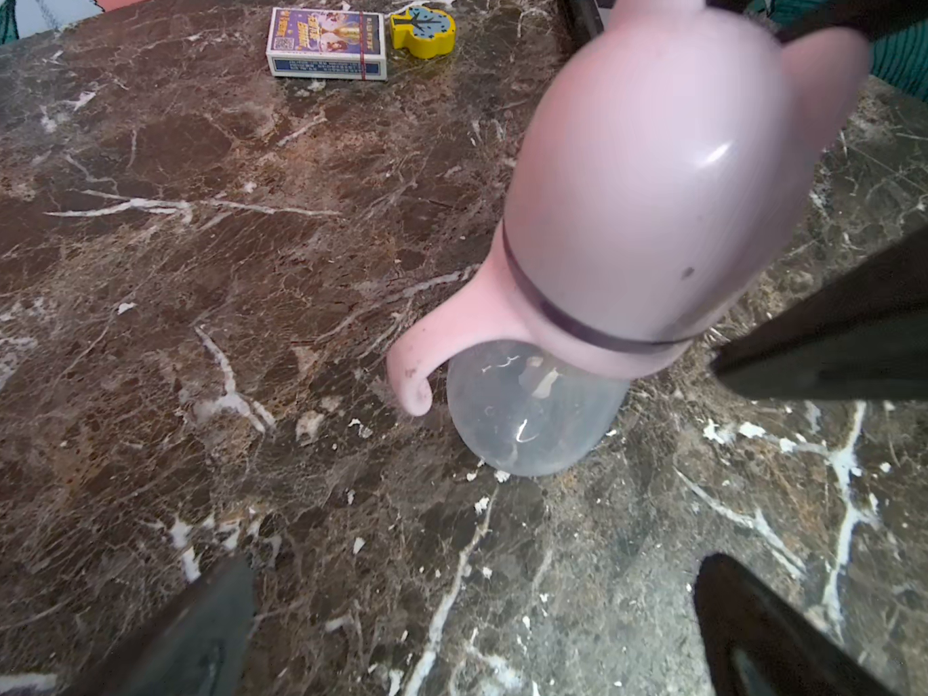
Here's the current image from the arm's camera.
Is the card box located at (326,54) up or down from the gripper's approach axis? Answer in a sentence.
In the tool frame, the vertical direction toward the card box located at (326,54) is up.
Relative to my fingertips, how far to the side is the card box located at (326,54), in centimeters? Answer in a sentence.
To be in line with the card box located at (326,54), the fingertips should slide 10.6cm to the left.
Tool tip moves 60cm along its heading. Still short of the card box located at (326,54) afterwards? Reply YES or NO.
NO.
